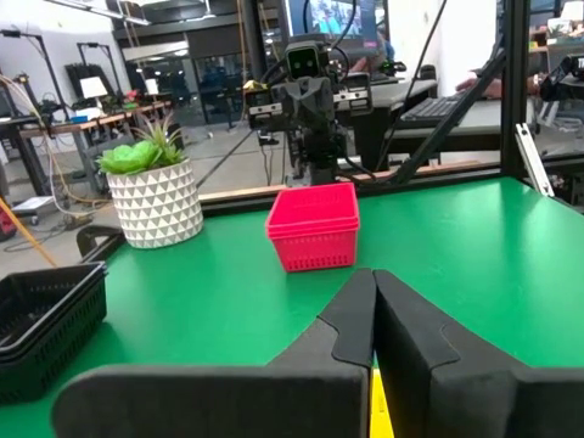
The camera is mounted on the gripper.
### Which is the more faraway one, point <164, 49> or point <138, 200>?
point <164, 49>

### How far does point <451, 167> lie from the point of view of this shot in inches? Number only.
30.7

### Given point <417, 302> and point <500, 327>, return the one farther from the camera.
point <500, 327>

